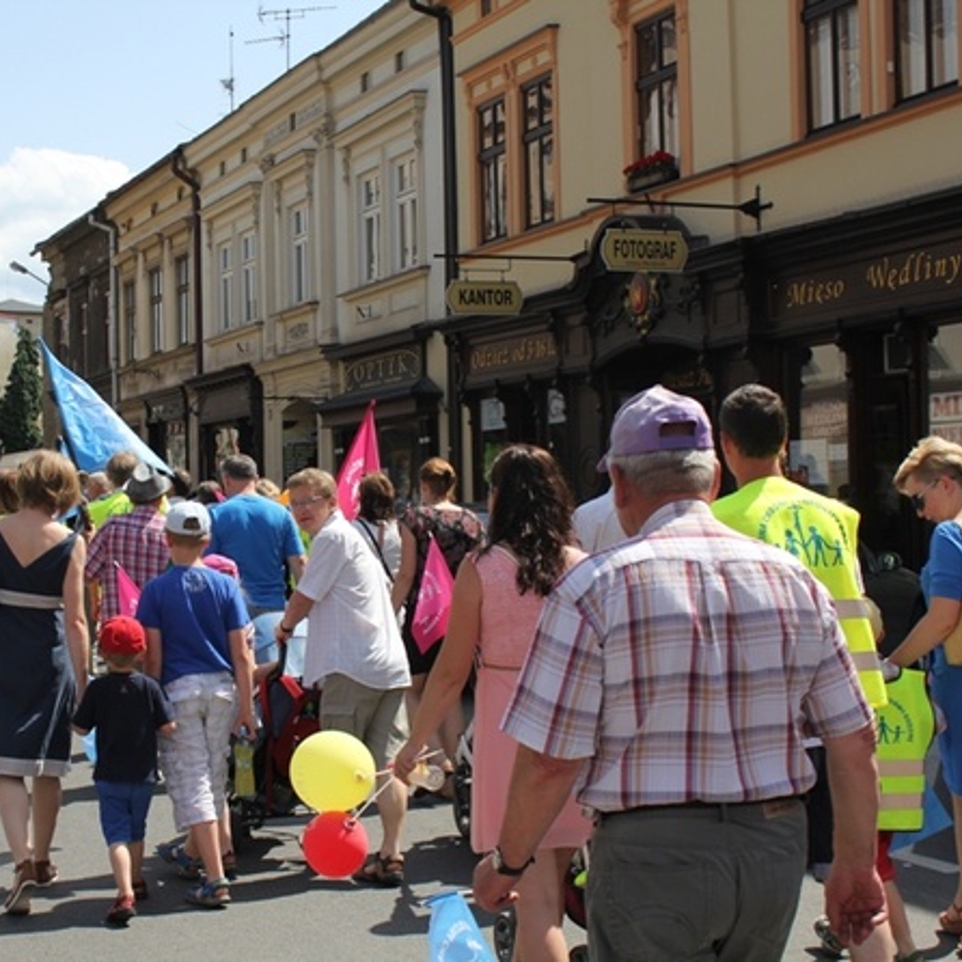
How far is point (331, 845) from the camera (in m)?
5.875
